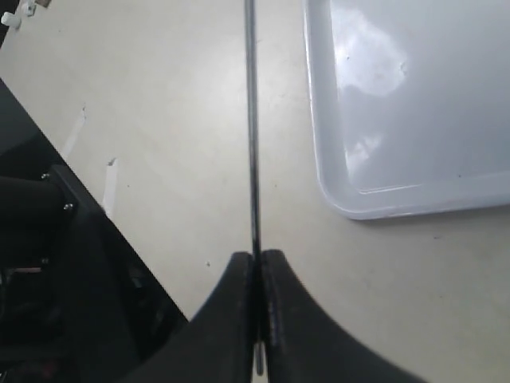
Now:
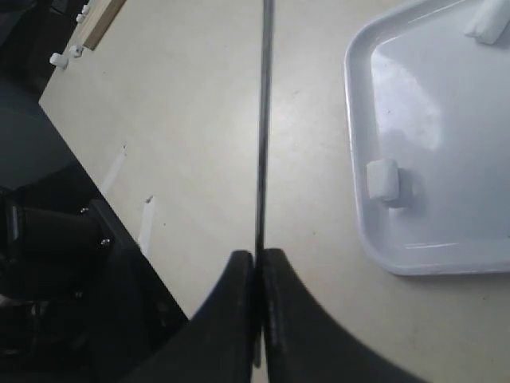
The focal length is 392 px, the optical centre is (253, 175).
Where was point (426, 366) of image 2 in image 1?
[381, 305]
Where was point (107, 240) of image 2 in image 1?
[70, 205]
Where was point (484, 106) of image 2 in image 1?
[439, 47]
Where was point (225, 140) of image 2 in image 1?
[186, 96]
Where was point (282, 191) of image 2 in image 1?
[244, 146]
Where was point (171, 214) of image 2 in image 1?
[135, 175]
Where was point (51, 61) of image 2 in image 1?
[3, 22]
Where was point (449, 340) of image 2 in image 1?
[402, 279]
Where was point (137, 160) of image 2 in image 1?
[97, 122]
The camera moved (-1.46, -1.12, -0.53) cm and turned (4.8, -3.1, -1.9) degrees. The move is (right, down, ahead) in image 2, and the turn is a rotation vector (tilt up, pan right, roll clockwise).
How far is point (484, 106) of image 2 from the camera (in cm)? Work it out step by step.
Same point in image 1: (439, 47)
Lens distortion: small
Corrected for the turn = (439, 47) rotated by (-4.8, 3.1, 1.9) degrees = (465, 86)
Shift in y = 86 − 106 = -20 px
Pixels from centre = 86 − 175 = -89 px
Depth = (focal length × move down − pixels from centre × move ahead) ÷ shift = (392 × (-1.12) − (-89) × (-0.53)) ÷ (-20) = (-439.04 − 47.17) ÷ (-20) = -486.21 ÷ (-20) = 24.3 cm
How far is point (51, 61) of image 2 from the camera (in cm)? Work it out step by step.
Same point in image 1: (3, 22)
Lens distortion: small
Corrected for the turn = (3, 22) rotated by (-4.8, 3.1, 1.9) degrees = (43, 56)
Shift in x = 43 − 51 = -8 px, too small to triangulate
Depth ≈ 77.2 cm
